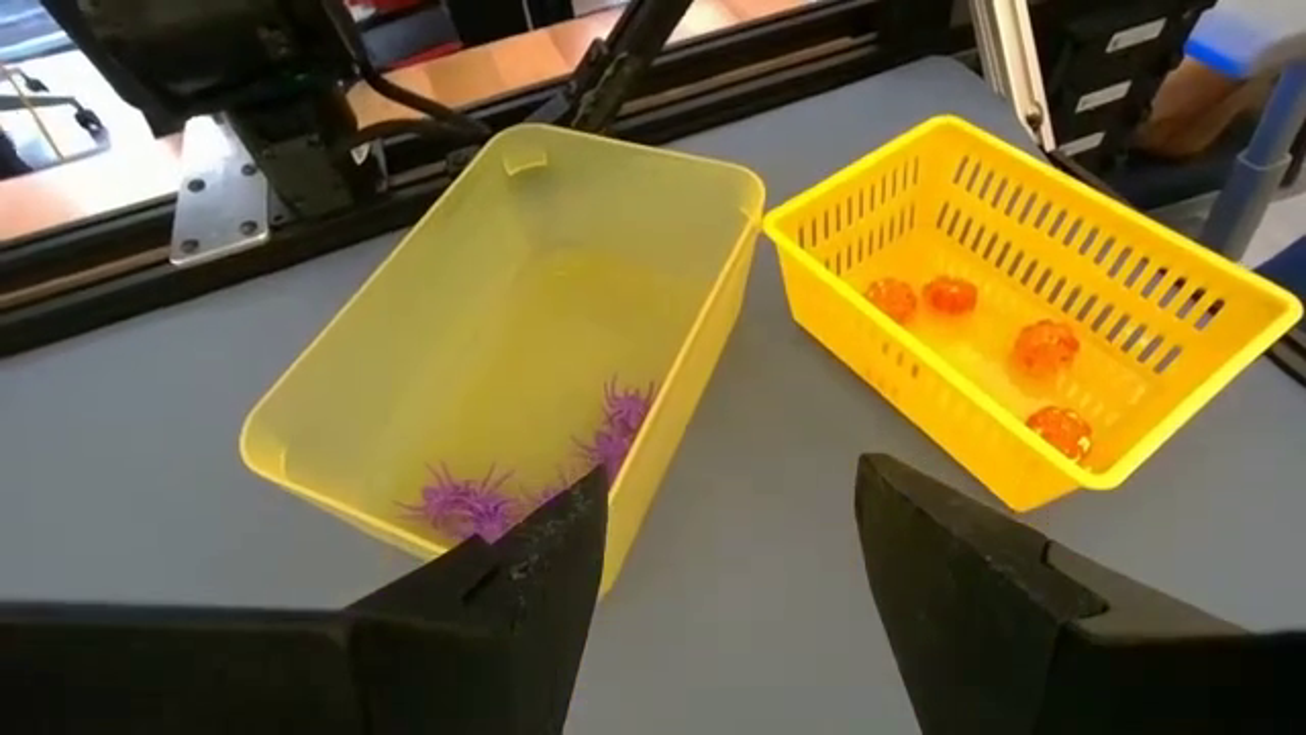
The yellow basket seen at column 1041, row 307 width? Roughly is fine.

15 centimetres

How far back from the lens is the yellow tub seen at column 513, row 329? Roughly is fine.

31 centimetres

